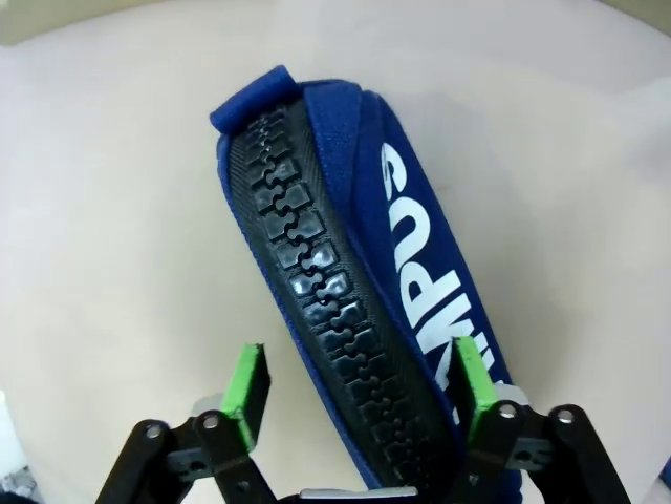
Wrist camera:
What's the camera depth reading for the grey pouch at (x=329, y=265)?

This image doesn't seem to have a grey pouch in it.

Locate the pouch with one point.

(x=358, y=263)

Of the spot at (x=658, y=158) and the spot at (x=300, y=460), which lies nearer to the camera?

the spot at (x=658, y=158)

